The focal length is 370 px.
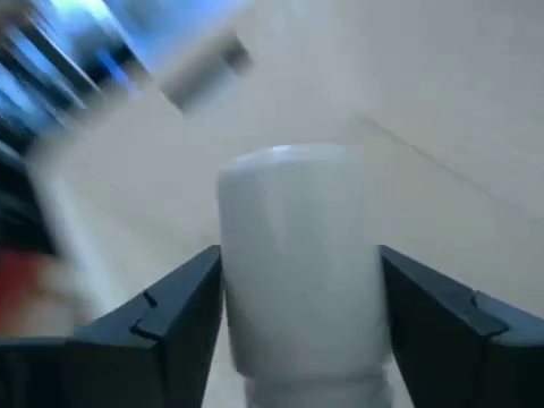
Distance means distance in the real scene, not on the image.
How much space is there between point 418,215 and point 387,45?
0.516 feet

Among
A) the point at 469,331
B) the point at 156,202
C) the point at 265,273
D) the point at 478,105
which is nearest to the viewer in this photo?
the point at 469,331

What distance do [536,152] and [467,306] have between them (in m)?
0.258

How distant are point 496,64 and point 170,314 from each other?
0.868 ft

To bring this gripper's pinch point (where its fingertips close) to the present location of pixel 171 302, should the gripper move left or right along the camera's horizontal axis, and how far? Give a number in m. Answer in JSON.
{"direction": "left", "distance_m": 0.029}

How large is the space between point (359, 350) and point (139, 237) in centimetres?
30.6

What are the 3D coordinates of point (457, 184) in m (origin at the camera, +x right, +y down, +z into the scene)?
(0.178, -0.019, 0.355)

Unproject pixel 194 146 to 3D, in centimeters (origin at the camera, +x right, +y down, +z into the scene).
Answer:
(-7.1, -5.2, 33.8)

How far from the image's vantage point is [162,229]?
1.192 ft

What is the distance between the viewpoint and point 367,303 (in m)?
0.087

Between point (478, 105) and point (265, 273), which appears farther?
point (478, 105)

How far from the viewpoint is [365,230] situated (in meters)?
0.093

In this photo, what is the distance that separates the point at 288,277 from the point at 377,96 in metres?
0.315

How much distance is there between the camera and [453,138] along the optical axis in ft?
1.055

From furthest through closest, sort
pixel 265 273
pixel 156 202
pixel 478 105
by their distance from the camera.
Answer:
pixel 156 202 > pixel 478 105 > pixel 265 273

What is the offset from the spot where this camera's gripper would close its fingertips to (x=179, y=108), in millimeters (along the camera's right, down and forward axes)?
(-88, -99, 201)

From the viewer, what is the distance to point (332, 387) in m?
0.080

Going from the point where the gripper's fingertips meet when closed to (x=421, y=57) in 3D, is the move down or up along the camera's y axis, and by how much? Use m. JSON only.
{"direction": "up", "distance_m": 0.132}

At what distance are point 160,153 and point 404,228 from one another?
23.5cm

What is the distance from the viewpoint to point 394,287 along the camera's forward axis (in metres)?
0.090

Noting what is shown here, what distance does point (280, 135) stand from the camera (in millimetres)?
401

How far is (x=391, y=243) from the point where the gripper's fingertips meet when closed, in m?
0.265

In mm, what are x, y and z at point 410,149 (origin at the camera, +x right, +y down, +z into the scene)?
(142, -56, 379)

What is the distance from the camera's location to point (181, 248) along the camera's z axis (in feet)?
1.293

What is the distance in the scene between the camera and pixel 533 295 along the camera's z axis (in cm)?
29.3

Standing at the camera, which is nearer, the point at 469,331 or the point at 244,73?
the point at 469,331

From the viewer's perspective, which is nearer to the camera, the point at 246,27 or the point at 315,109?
the point at 246,27
